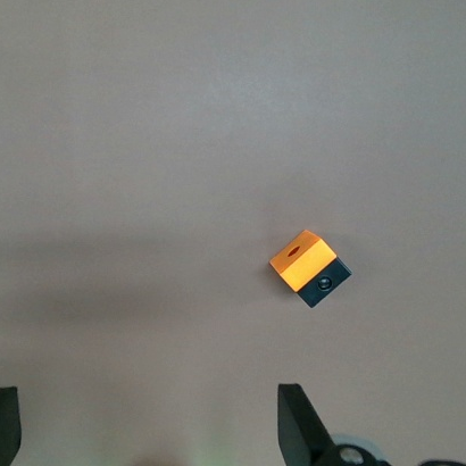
**Question:** In 3D, how far are the fingertips from the orange block (cm)? Round it. Reply in plain English.
**Answer:** 45cm, roughly.

